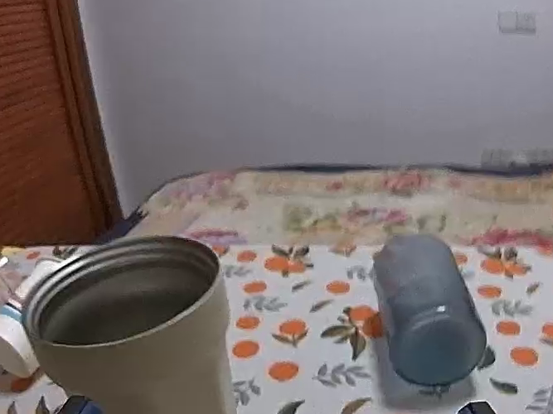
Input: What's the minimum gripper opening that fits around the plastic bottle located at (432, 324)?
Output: 59 millimetres
